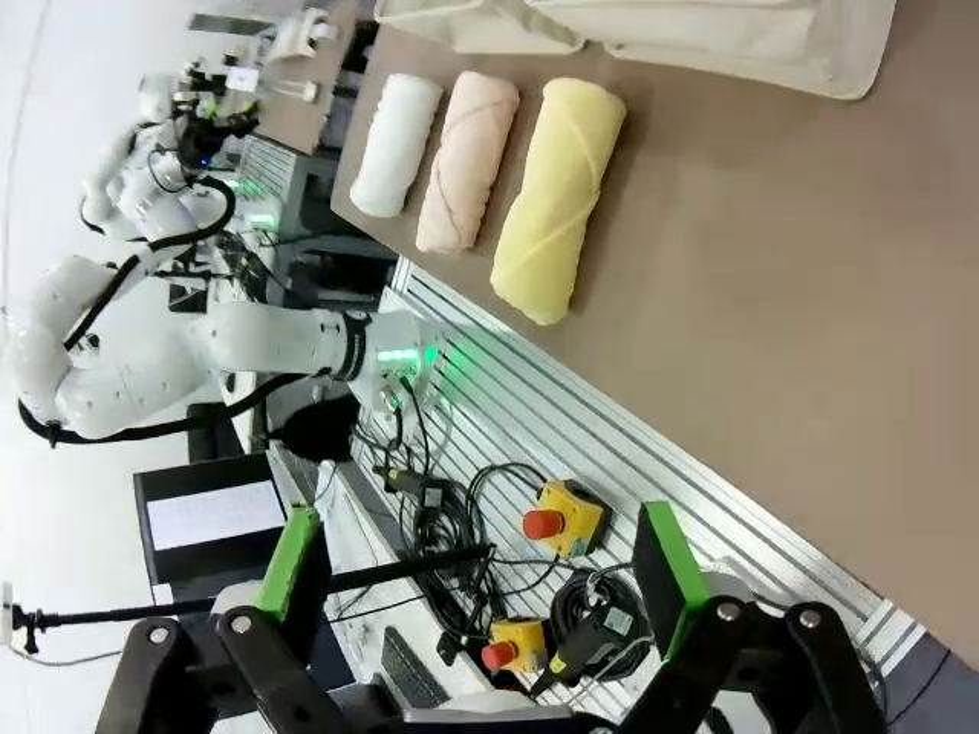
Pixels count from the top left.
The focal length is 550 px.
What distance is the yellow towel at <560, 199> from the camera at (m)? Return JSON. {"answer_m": 0.464}
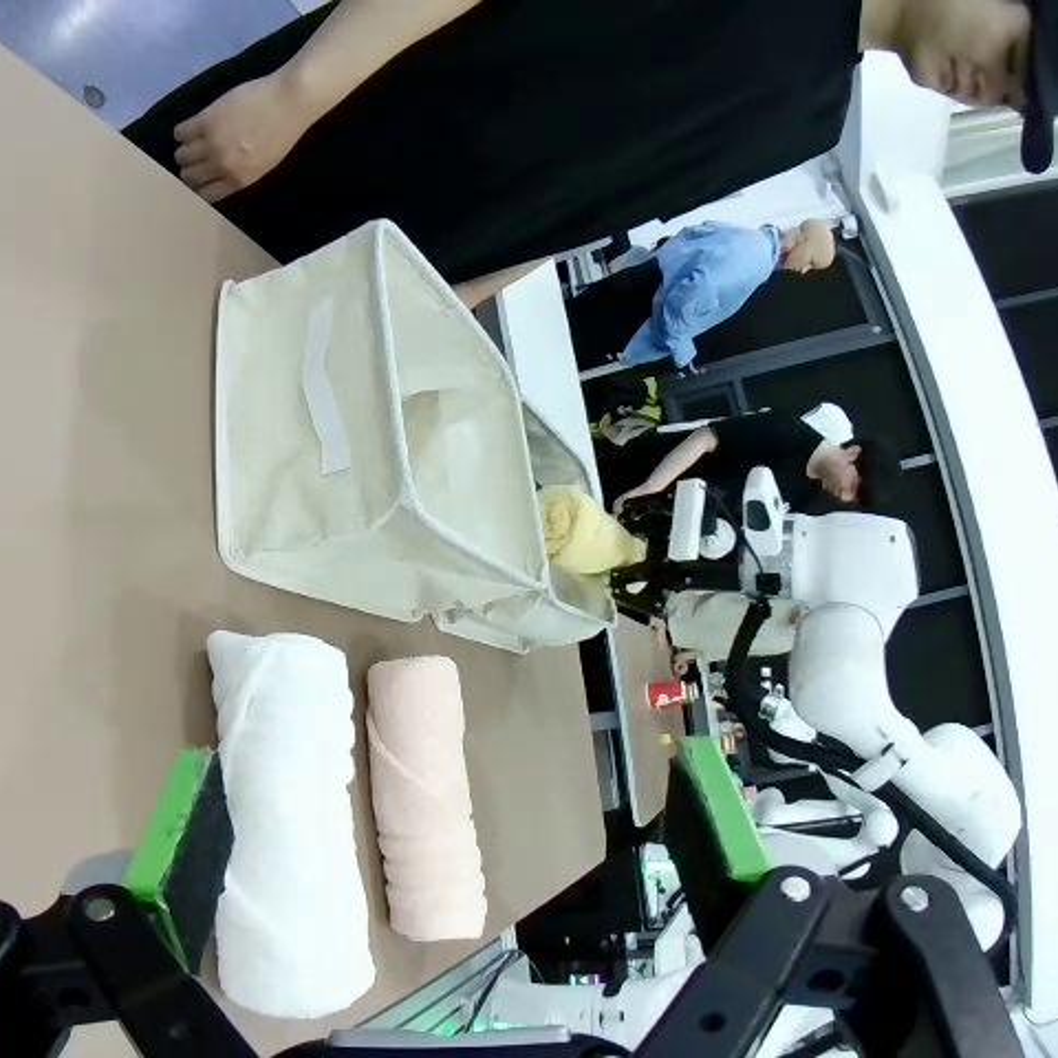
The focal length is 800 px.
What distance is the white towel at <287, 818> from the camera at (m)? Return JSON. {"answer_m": 0.388}
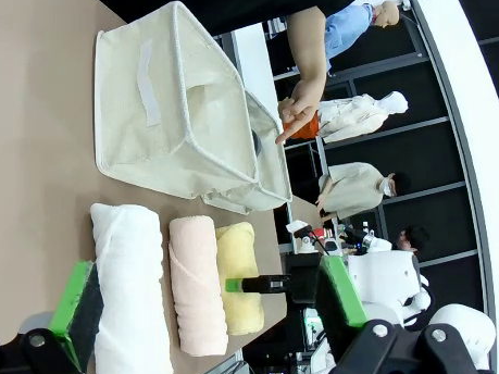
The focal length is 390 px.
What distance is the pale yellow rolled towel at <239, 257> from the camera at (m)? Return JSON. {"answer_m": 0.709}
